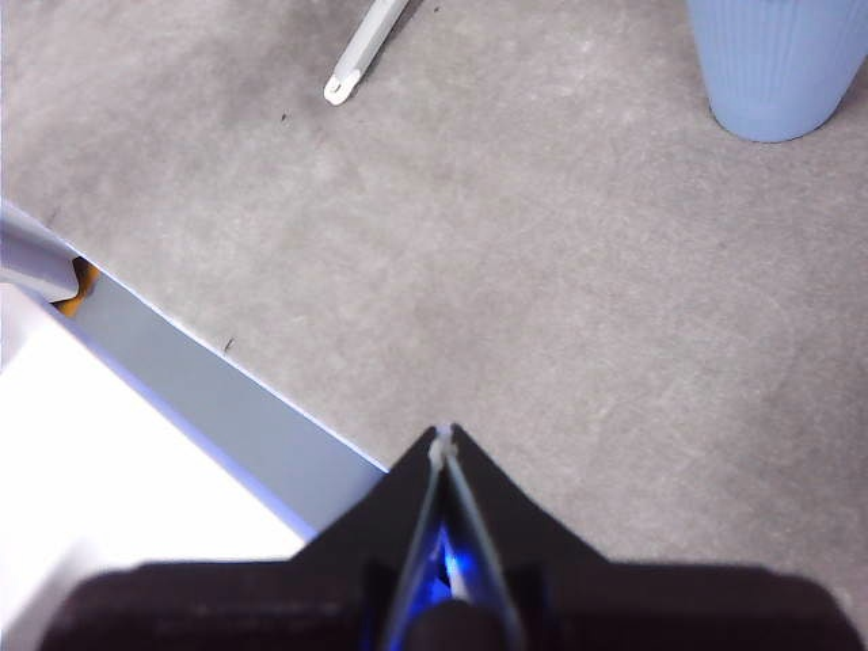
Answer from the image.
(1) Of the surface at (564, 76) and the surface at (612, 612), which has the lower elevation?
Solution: Of the surface at (564, 76) and the surface at (612, 612), the surface at (564, 76) is lower.
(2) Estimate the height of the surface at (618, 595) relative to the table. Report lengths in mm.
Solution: Relative to the table, the height of the surface at (618, 595) is 233 mm.
